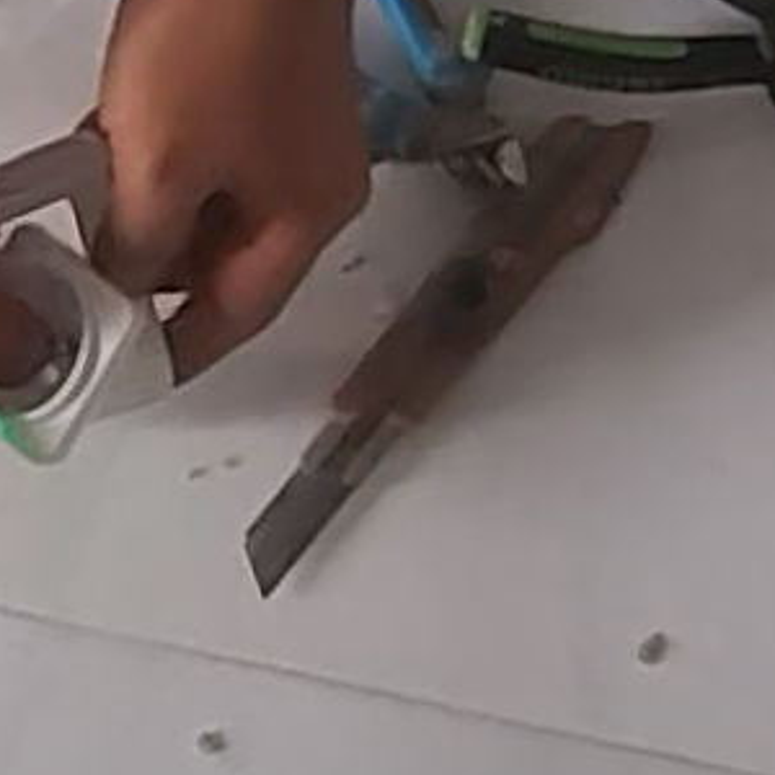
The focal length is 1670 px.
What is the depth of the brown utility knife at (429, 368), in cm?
53.2
